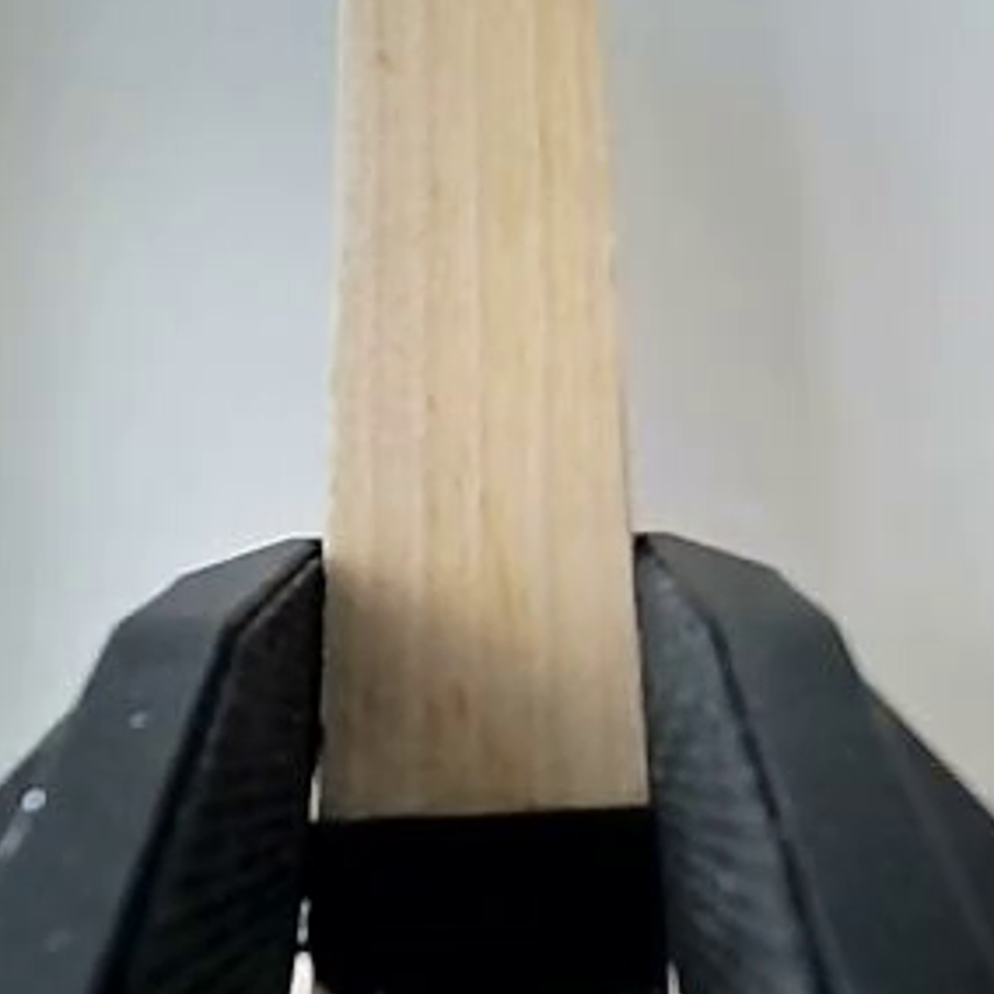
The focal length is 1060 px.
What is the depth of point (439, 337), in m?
0.102
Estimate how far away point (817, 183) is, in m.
0.153
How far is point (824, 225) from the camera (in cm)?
15.2
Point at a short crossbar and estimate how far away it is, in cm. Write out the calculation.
Pixel: (474, 134)
Edge pixels: (335, 372), (619, 362)
Span in the image = √((619 − 335)² + (372 − 362)²) = 284 px
Real span ≈ 2.7 cm
Depth = focal length × real span / span in the image = 1060 × 2.7 / 284 = 10.1 cm
